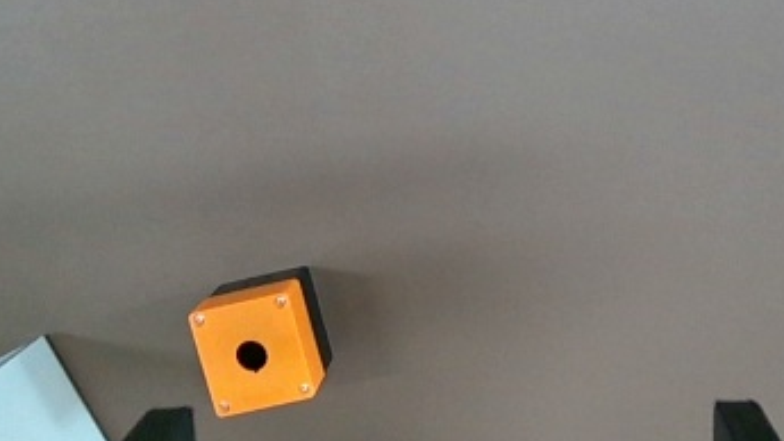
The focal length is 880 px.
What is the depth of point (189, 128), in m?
0.65
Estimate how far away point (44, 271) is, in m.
0.67
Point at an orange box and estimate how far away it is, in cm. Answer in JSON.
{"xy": [260, 333], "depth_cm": 60.7}
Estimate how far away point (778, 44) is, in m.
0.65
